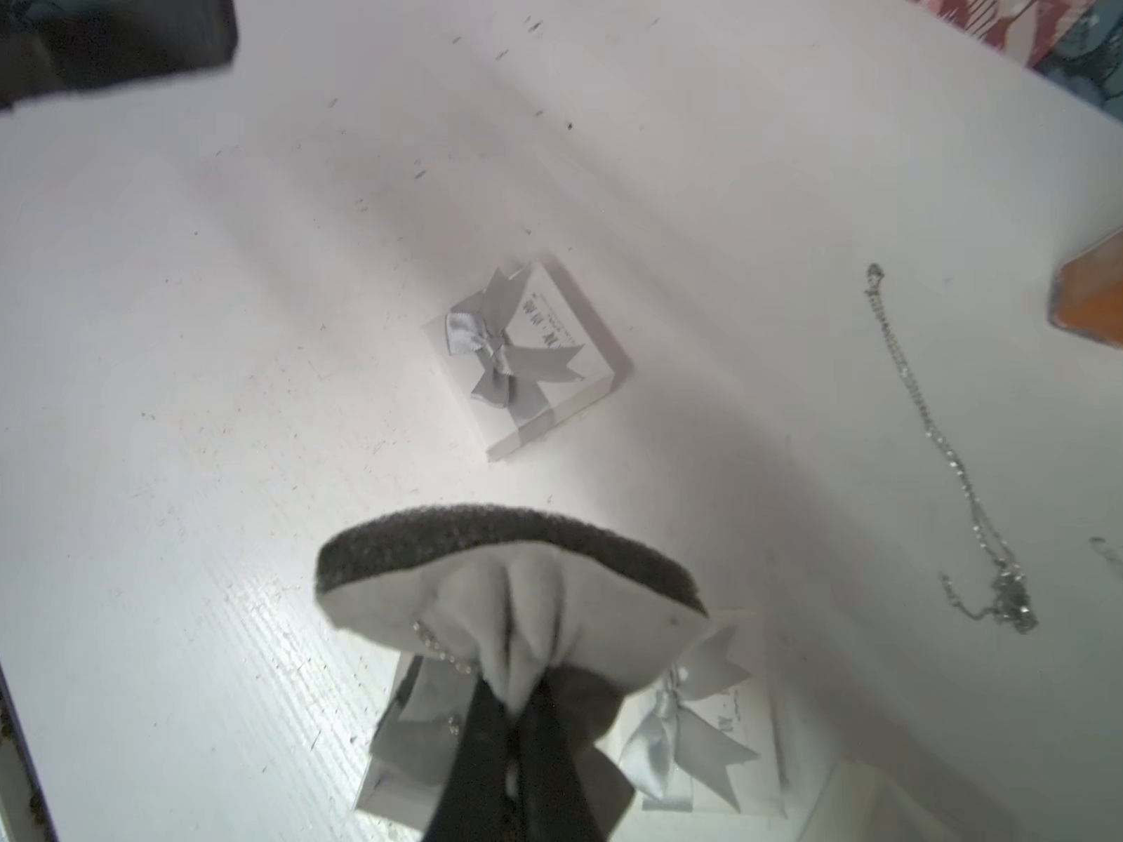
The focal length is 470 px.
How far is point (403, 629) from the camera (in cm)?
7.8
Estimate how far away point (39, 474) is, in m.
0.28
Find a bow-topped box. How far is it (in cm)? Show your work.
Pixel: (522, 361)
Edge pixels: (456, 391), (575, 317)
Apparent size = sqrt((575 - 456)^2 + (391 - 317)^2) = 140 px
Physical size ≈ 7.1 cm
Depth = focal length * physical size / apparent size = 470 * 7.1 / 140 = 23.8 cm
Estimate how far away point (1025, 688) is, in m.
0.21
